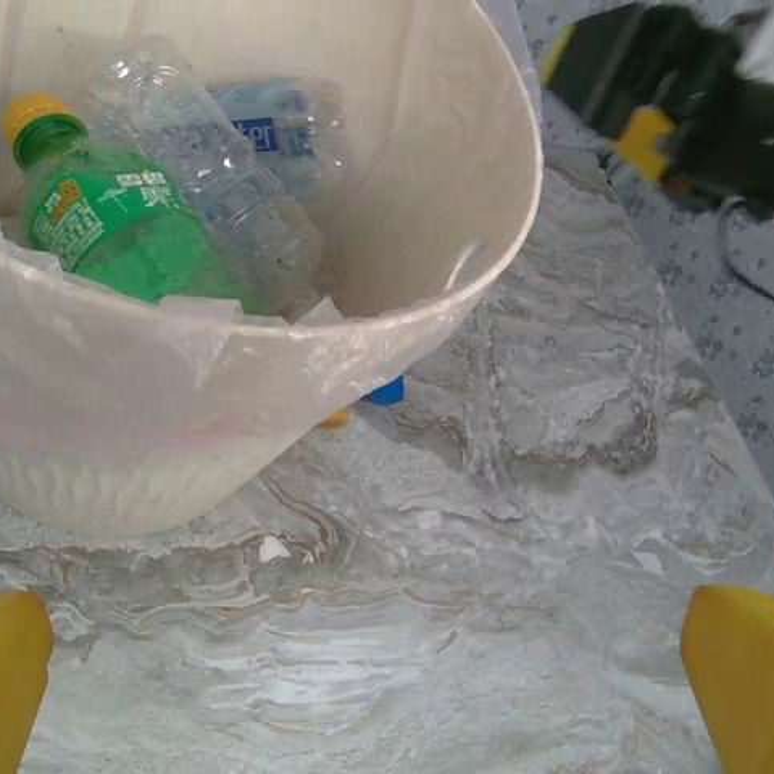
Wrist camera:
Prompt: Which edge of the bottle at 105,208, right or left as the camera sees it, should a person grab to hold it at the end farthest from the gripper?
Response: Left.

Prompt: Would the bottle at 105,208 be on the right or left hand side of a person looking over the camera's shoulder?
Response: Left.

